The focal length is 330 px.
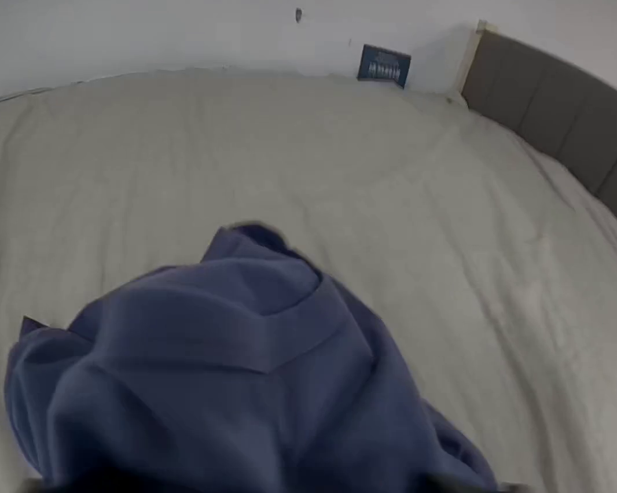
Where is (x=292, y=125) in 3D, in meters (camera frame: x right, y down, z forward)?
(-0.022, -0.188, 0.497)

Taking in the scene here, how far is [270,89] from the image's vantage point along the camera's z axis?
0.667 metres

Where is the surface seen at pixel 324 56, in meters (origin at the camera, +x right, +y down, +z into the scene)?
(0.063, -0.622, 0.977)

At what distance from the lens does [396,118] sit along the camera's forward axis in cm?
63.7

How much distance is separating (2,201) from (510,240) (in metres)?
0.610

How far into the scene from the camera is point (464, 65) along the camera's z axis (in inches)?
39.48

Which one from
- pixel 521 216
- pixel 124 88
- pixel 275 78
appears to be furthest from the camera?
pixel 275 78

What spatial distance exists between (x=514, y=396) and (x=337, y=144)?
38.1 centimetres

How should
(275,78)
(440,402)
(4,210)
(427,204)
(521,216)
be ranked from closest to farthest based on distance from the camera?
1. (440,402)
2. (4,210)
3. (427,204)
4. (521,216)
5. (275,78)

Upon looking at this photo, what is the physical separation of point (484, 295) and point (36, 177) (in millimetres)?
511

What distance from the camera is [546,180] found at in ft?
1.913

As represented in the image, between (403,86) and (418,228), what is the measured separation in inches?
37.58

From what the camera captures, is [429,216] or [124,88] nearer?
[429,216]

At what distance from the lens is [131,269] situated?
0.230m

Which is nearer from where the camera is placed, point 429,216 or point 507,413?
point 507,413

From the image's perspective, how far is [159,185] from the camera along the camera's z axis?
0.318 m

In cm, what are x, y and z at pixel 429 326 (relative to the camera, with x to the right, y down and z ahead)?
(9.9, 6.0, 25.0)

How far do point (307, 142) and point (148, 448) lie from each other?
0.433m

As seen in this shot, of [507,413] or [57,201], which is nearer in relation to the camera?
[507,413]

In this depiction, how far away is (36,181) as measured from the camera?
0.298 m

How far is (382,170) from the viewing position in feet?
1.395

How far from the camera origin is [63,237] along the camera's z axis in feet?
0.791

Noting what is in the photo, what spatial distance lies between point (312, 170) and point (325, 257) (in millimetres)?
148
